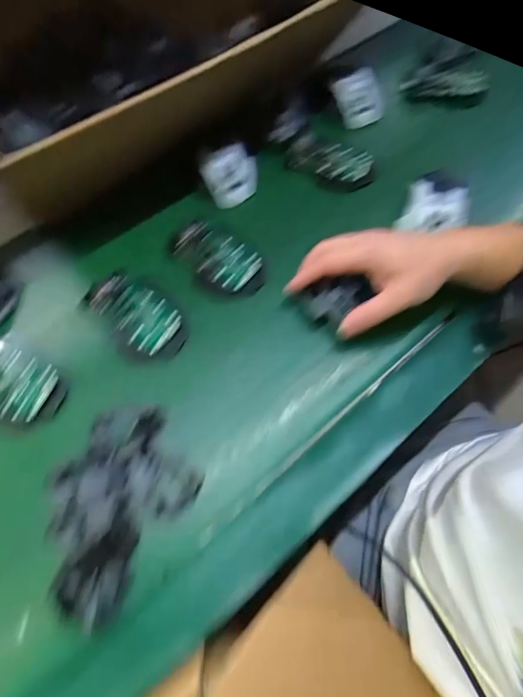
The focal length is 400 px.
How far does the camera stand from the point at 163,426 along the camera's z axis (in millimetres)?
372

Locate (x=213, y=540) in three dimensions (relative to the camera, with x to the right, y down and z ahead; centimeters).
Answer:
(-4.0, 16.1, 33.3)

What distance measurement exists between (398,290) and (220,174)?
25.3 cm

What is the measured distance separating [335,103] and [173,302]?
34.3 cm

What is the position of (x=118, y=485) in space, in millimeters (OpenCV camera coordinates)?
(-121, 115, 336)

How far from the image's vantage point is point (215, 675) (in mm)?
273

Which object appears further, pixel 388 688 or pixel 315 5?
pixel 315 5

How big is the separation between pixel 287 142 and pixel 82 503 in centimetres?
45.4

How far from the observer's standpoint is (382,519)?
459 mm

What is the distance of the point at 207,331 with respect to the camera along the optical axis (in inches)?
16.47

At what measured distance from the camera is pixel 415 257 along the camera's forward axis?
36.4 cm

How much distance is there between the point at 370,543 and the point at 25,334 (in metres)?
0.431

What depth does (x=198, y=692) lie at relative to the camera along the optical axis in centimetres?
26.2

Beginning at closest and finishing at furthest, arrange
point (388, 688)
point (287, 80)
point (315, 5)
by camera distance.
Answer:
point (388, 688)
point (315, 5)
point (287, 80)

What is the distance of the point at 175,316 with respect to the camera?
40.9 cm

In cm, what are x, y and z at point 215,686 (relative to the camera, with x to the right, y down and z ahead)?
(-3.1, 22.7, 26.7)

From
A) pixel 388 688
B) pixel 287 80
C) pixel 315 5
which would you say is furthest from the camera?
pixel 287 80

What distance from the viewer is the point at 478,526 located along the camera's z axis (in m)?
0.327

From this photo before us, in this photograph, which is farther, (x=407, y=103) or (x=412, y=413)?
(x=407, y=103)

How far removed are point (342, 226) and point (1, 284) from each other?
430 mm

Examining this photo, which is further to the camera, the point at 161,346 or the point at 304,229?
the point at 304,229

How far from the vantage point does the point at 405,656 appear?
36.4 centimetres

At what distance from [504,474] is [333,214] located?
375mm
